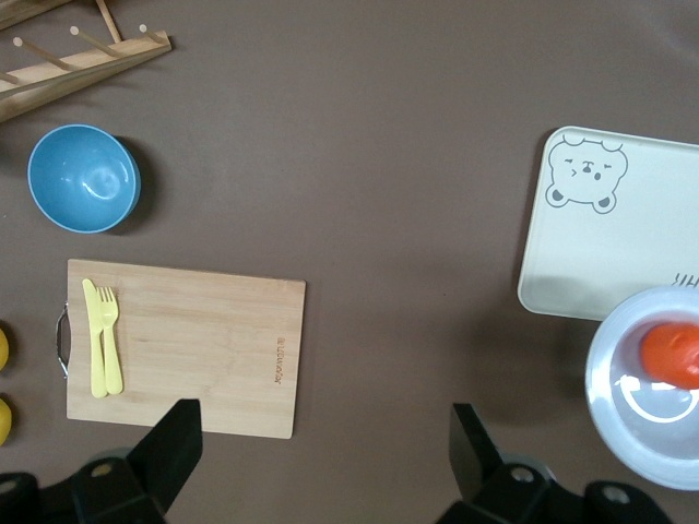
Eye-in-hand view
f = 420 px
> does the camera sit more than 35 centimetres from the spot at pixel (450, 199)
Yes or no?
Yes.
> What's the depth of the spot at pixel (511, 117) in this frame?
58 centimetres.
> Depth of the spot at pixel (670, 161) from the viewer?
59 centimetres.
